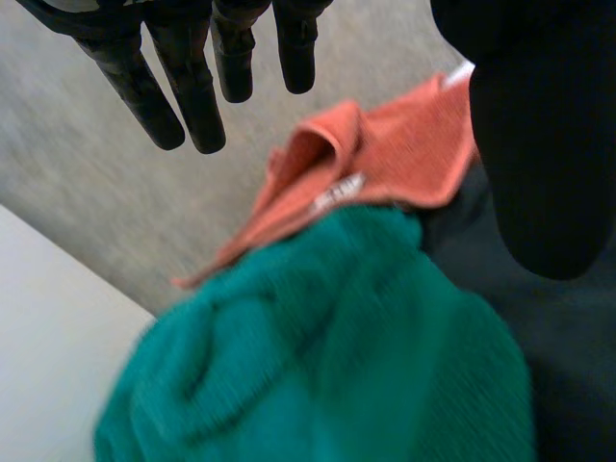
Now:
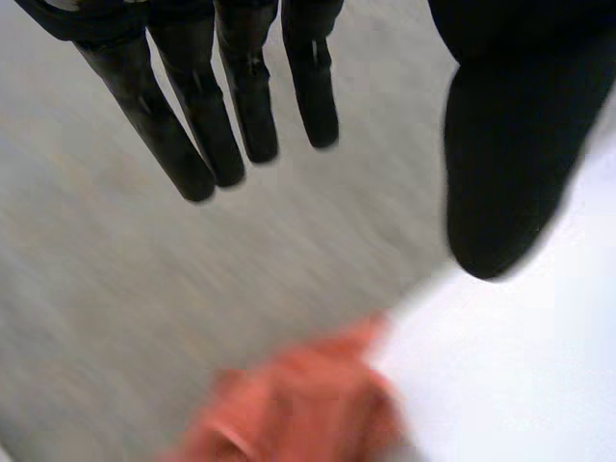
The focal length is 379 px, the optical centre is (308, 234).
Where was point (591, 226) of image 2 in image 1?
out of view
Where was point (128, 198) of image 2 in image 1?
out of view
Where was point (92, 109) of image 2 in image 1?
out of view
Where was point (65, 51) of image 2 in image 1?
out of view
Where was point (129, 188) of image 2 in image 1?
out of view
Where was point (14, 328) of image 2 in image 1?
[30, 119]
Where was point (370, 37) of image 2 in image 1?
out of view
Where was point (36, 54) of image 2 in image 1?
out of view
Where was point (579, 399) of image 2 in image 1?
out of view
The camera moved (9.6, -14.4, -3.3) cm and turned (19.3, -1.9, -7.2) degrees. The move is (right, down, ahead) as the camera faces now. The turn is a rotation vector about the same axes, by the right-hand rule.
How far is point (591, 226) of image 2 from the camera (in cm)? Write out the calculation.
Same point in image 1: out of view, so can't triangulate
Estimated depth ≈ 46.9 cm
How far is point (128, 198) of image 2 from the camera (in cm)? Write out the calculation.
Same point in image 1: out of view, so can't triangulate
Estimated depth ≈ 52.5 cm
